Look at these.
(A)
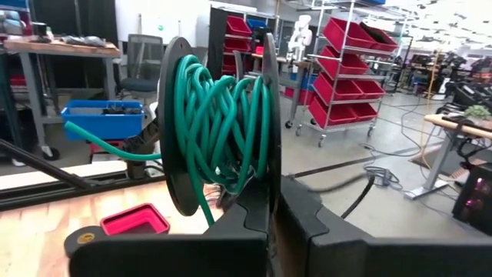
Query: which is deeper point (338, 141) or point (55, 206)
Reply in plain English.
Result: Of point (338, 141) and point (55, 206), the more distant from the viewpoint is point (338, 141).
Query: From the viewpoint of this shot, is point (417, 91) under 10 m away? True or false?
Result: True.
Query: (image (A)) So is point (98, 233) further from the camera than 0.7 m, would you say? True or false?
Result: False.
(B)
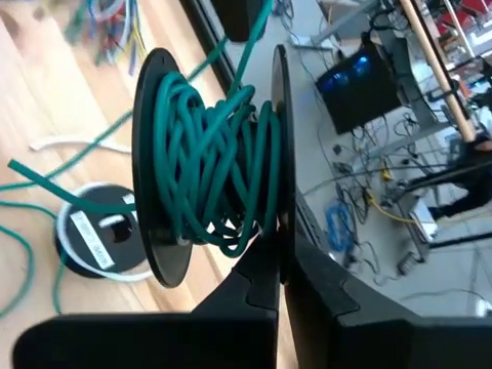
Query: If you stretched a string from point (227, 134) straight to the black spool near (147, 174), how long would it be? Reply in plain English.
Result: The distance separating point (227, 134) and the black spool near (147, 174) is roughly 0.03 m.
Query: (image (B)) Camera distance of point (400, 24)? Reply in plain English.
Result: Point (400, 24) is at a depth of 2.14 m.
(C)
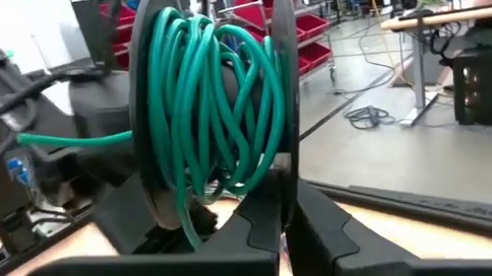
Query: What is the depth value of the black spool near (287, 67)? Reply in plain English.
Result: The camera is separated from the black spool near (287, 67) by 0.08 m.
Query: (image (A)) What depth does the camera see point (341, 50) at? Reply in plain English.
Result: Relative to the camera, point (341, 50) sits at a depth of 2.82 m.
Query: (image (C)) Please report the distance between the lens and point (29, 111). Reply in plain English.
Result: The z-distance from the camera to point (29, 111) is 0.31 m.
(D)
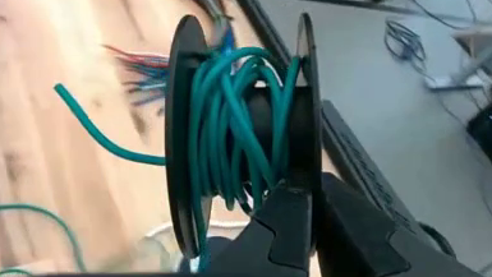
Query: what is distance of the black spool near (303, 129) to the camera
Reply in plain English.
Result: Along the camera's viewing axis, the black spool near (303, 129) is 0.11 m out.
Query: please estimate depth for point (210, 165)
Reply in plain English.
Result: Point (210, 165) is at a depth of 0.12 m.
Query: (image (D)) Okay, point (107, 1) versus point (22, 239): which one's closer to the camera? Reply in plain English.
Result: Looking at point (107, 1) and point (22, 239), the camera sits closer to point (22, 239).
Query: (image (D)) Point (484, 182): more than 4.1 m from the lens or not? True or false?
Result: False.
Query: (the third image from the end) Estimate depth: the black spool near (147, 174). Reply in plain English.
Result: The black spool near (147, 174) lies at roughly 0.09 m from the camera.
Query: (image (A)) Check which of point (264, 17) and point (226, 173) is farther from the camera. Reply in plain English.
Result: Comparing point (264, 17) with point (226, 173), the object at greater depth is point (264, 17).
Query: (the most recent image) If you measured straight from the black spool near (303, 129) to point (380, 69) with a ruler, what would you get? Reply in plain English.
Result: Going straight from the black spool near (303, 129) to point (380, 69) covers 2.31 m.
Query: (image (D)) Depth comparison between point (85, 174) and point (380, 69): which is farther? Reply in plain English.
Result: Comparing point (85, 174) with point (380, 69), the object at greater depth is point (380, 69).
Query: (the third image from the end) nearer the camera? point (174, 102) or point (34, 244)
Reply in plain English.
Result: Checking point (174, 102) against point (34, 244), the one with less depth is point (174, 102).
